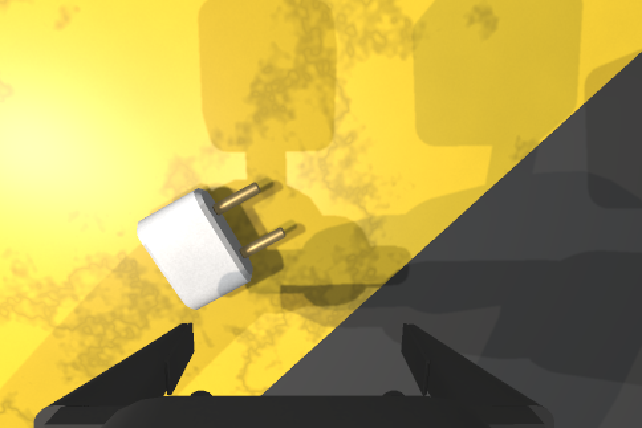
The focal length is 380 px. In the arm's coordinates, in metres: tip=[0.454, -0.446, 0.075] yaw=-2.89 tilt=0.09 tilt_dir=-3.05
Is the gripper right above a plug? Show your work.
Plug: at (202, 245)
Where the gripper would land: (289, 285)
Gap right in the picture ≈ -0.031 m
Gap up in the picture ≈ 0.023 m
Picture right, in the arm's axes = (cos(yaw), sin(yaw)) = (cos(-2.89), sin(-2.89)) = (-0.969, -0.249)
Picture up, in the arm's axes = (-sin(yaw), cos(yaw)) = (0.249, -0.969)
Move = gap right × picture right + gap up × picture up = -0.031 × (-0.969, -0.249) + 0.023 × (0.249, -0.969) = (0.036, -0.015) m
New position = tip + move = (0.454, -0.446) + (0.036, -0.015) = (0.490, -0.461) m
Length of the move = √(0.036² + (-0.015)²) = 0.039 m
Lined up (within 0.02 m)? 0.039 ≥ 0.02, so no
